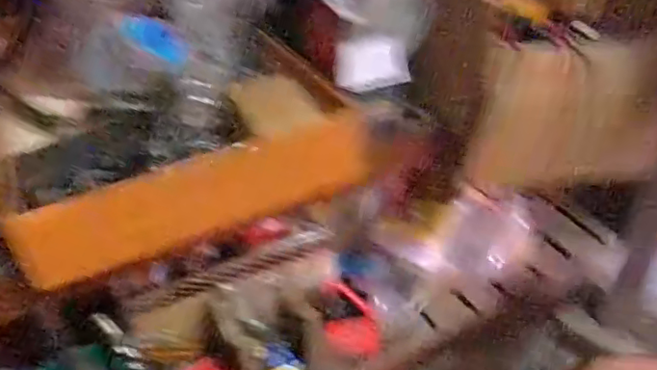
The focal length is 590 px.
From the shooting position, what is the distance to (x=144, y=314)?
69.7cm

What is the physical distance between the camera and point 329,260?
791 mm

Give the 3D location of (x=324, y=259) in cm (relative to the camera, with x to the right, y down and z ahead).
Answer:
(-0.6, 10.0, 79.0)

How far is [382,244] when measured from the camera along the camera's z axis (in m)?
0.85

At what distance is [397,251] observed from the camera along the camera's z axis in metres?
0.85

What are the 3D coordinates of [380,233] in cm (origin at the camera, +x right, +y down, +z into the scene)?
(7.5, 7.1, 85.5)

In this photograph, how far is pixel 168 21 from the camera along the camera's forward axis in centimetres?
56.0

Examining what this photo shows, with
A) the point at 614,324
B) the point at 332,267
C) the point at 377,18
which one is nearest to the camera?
the point at 377,18

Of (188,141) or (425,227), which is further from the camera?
(425,227)

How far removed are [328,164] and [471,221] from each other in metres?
0.41

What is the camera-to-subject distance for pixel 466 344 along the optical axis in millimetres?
828

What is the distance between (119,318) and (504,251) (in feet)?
1.71

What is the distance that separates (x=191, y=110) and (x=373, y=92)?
16.2 cm

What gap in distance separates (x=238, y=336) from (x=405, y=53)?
1.247 ft

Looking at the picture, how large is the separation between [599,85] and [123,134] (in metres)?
0.53

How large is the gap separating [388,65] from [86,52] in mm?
380

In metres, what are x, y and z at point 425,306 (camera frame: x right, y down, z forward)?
(0.136, 0.171, 0.826)

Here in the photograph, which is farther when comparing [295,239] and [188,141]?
[295,239]

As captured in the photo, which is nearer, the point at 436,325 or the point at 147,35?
the point at 147,35

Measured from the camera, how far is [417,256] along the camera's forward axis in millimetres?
842

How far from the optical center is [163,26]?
55.6 centimetres

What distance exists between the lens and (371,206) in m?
0.86

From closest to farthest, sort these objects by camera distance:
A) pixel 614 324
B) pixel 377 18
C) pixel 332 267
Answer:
1. pixel 377 18
2. pixel 614 324
3. pixel 332 267
